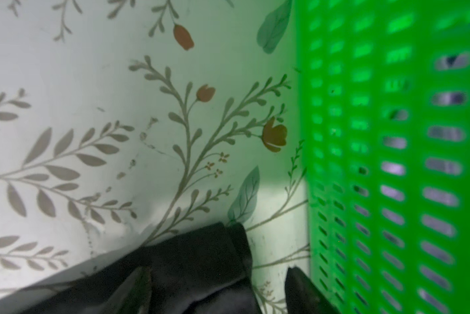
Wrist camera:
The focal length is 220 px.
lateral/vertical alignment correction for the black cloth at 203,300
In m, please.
left 0.007; down 0.022
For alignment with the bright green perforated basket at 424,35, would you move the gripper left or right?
right
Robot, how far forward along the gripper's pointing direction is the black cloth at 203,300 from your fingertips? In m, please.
0.005
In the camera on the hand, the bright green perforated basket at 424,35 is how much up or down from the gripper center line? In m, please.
up 0.087
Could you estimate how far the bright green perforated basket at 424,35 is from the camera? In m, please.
0.057
